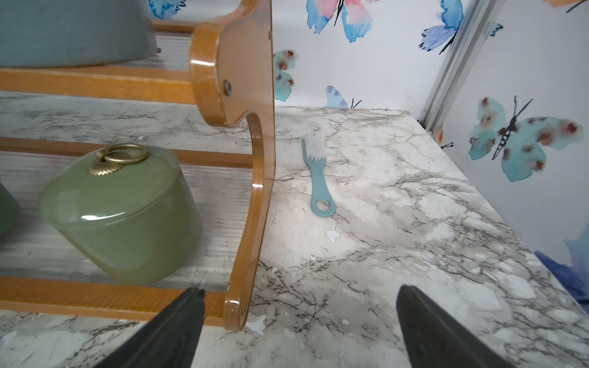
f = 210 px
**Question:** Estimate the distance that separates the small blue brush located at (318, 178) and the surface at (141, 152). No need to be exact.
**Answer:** 203 millimeters

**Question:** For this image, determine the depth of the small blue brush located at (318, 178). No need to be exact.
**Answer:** 288 millimeters

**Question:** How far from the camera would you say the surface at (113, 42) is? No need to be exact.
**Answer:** 94 millimeters

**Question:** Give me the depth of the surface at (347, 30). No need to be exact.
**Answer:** 376 millimeters

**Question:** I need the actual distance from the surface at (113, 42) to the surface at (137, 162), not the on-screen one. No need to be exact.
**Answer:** 62 millimeters

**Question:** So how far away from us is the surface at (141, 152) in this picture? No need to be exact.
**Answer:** 135 millimeters

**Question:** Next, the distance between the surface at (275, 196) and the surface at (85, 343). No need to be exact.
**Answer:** 193 millimeters

